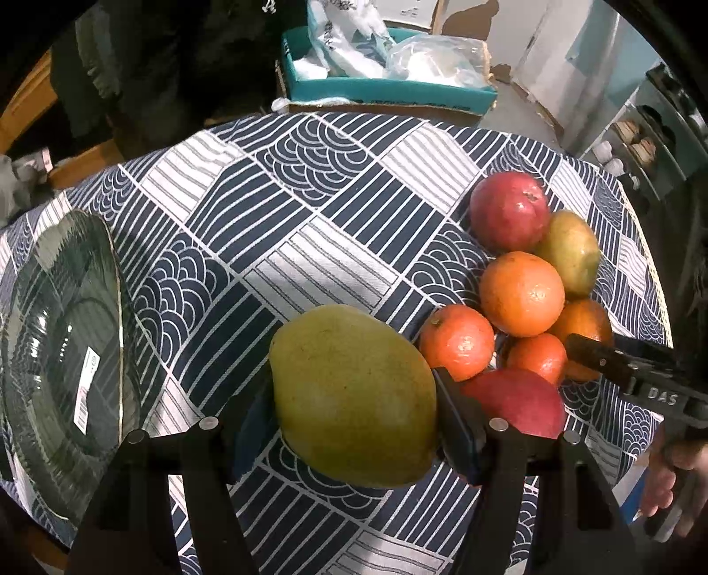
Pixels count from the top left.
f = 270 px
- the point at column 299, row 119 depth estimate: 197 mm
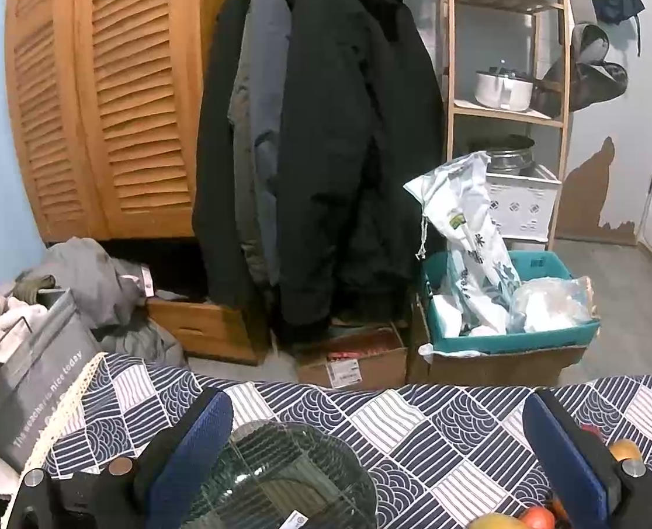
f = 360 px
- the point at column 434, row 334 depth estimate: 628 mm
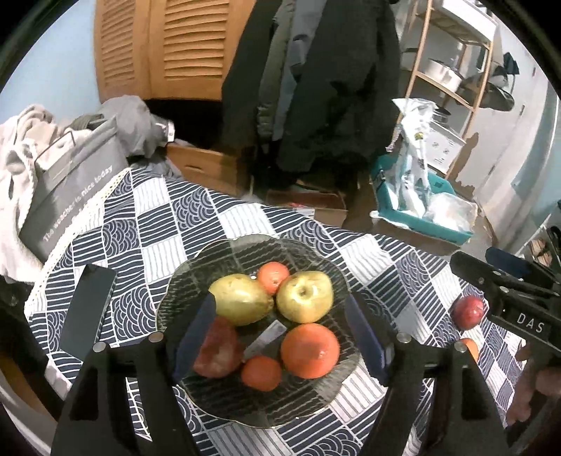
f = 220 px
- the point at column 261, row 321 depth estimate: 271 mm
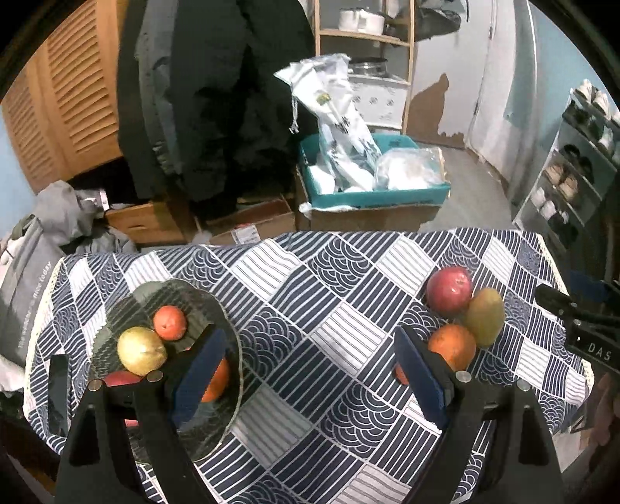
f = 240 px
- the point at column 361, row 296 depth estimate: 315 mm
